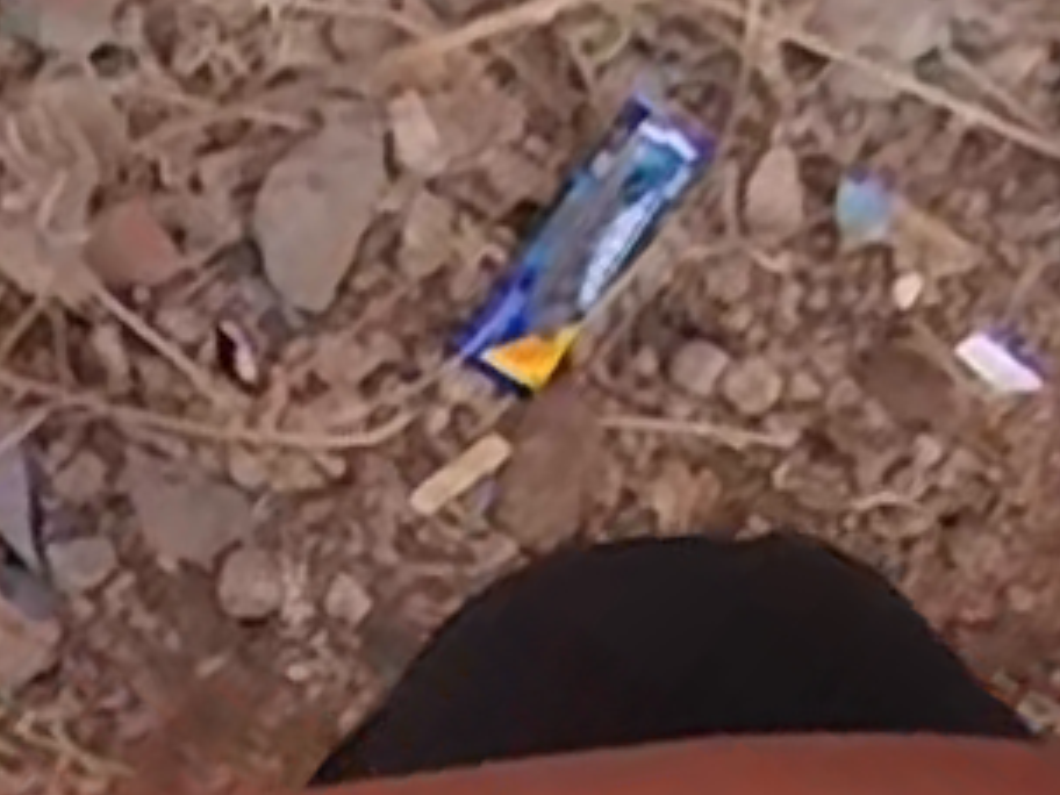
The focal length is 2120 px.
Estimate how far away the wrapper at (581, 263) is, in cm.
103.6
